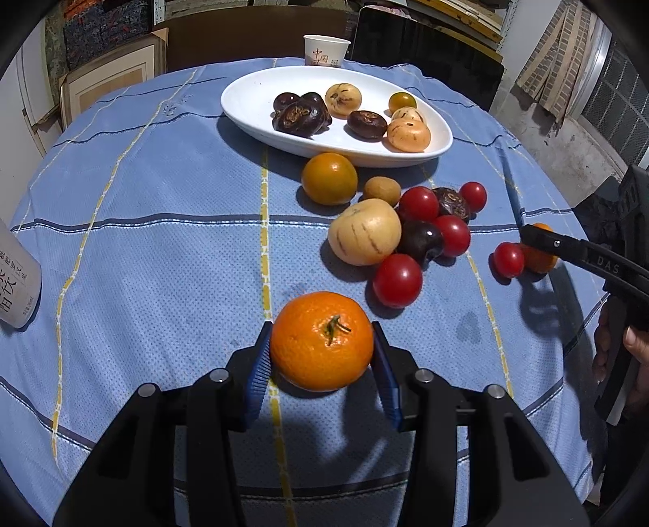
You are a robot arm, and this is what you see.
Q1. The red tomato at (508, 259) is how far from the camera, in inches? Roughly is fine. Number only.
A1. 6

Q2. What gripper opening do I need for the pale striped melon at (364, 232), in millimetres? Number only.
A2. 42

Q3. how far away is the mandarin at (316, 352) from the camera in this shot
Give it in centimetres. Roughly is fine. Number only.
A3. 9

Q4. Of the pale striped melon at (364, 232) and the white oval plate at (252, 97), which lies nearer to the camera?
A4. pale striped melon

